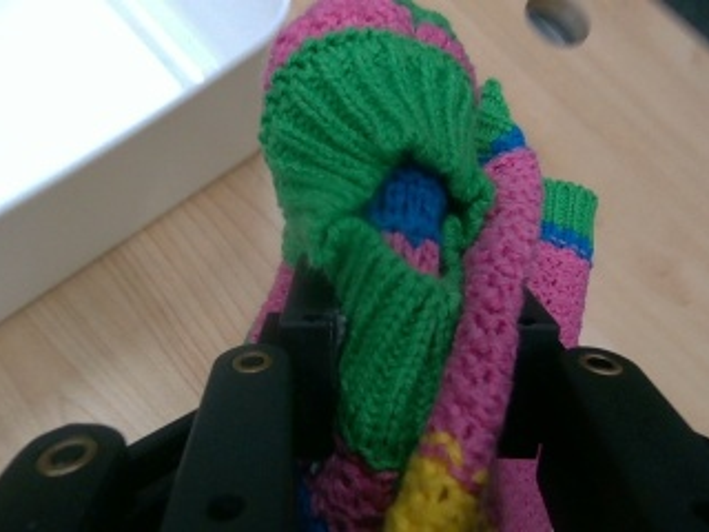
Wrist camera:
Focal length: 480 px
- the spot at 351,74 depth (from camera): 8.4 centimetres.
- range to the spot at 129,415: 21.6 centimetres.
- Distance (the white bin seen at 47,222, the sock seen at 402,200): 14.7 centimetres.
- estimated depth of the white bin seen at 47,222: 17.0 centimetres.
